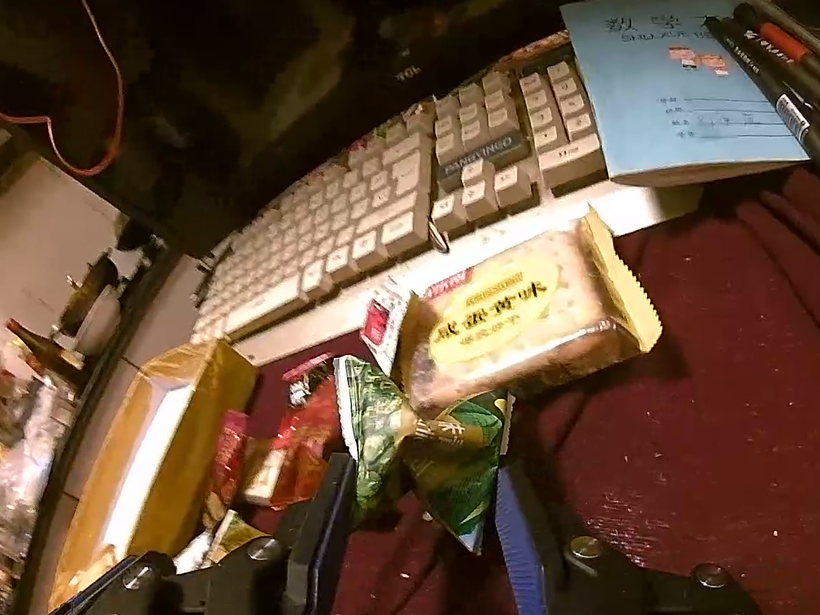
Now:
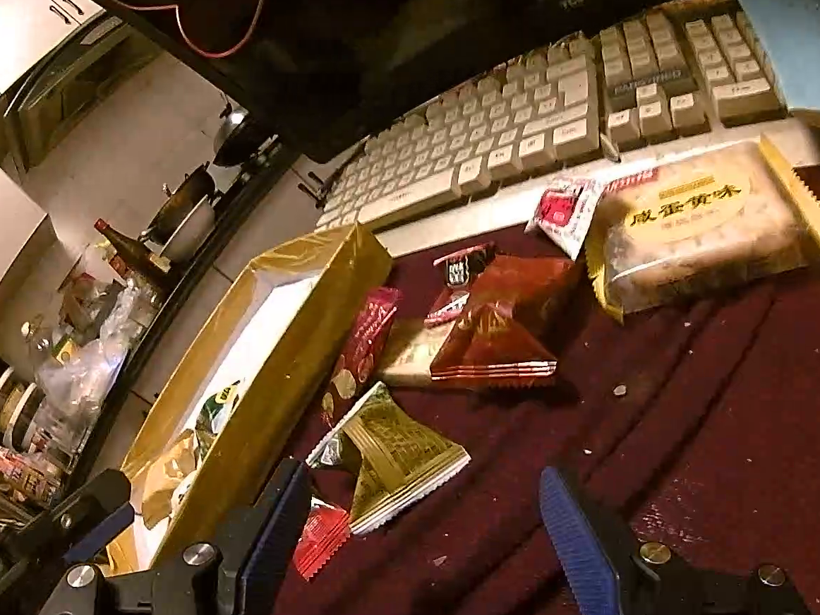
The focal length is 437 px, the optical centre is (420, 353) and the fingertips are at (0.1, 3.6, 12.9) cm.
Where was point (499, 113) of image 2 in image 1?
[340, 207]
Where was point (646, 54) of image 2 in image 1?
[477, 123]
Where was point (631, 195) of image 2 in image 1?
[442, 303]
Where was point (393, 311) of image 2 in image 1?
[243, 438]
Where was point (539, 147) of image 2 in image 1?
[370, 247]
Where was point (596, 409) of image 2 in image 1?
[410, 534]
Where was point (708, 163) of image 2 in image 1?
[523, 254]
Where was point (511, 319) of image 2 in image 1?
[321, 459]
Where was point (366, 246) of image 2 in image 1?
[228, 361]
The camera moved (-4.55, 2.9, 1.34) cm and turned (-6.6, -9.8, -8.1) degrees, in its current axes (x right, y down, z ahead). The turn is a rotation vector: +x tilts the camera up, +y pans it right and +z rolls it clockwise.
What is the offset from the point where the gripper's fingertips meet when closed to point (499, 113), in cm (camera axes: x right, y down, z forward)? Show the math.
Same point in image 1: (340, 207)
Lens distortion: too large to triangulate
Depth: about 27.0 cm
Right of the camera: about 5.5 cm
Down from the camera: about -16.9 cm
From the fingertips = (right, down, depth) - fingertips = (5.5, -16.9, 27.0) - (0.1, 3.6, 12.9) = (5.4, -20.5, 14.1) cm
Would the fingertips close on that exact spot? no
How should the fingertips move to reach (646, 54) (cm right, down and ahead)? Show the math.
Same point in image 1: (477, 123)
Lens distortion: too large to triangulate
Depth: about 19.3 cm
Right of the camera: about 13.8 cm
Down from the camera: about -18.3 cm
From the fingertips = (right, down, depth) - fingertips = (13.8, -18.3, 19.3) - (0.1, 3.6, 12.9) = (13.7, -21.9, 6.4) cm
Would the fingertips close on that exact spot? no
